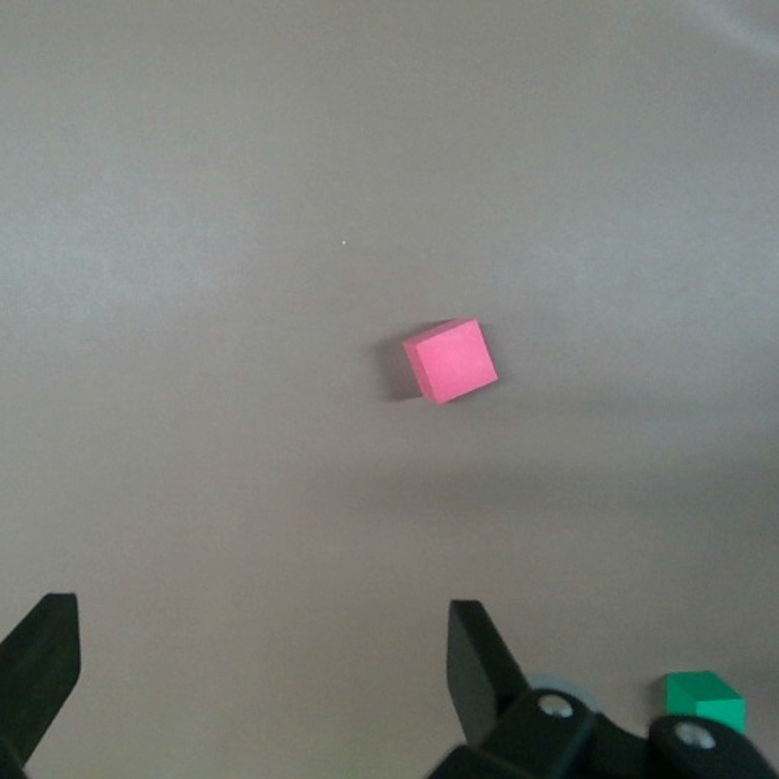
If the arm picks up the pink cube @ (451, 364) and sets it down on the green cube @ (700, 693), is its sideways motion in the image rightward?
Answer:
yes
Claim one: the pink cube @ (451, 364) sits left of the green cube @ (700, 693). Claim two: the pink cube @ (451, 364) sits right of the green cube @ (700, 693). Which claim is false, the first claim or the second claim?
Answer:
the second claim
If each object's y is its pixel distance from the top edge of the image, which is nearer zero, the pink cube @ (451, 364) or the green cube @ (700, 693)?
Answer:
the pink cube
